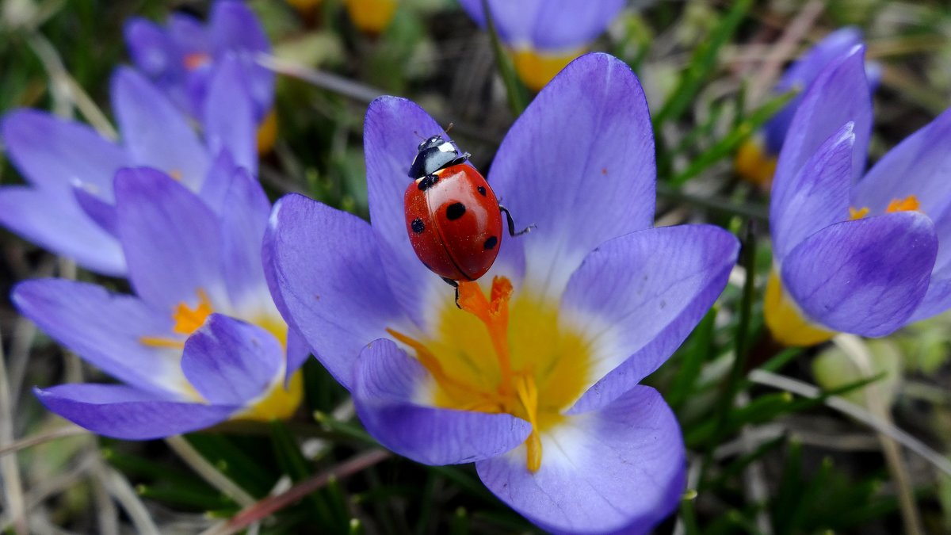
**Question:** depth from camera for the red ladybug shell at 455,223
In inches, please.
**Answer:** 2.4 inches

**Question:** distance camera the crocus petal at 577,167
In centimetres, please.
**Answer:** 6.8 centimetres

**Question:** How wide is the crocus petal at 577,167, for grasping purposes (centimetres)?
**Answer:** 0.9 centimetres

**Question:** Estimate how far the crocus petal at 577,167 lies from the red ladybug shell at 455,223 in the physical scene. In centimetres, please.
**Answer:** 1.0 centimetres

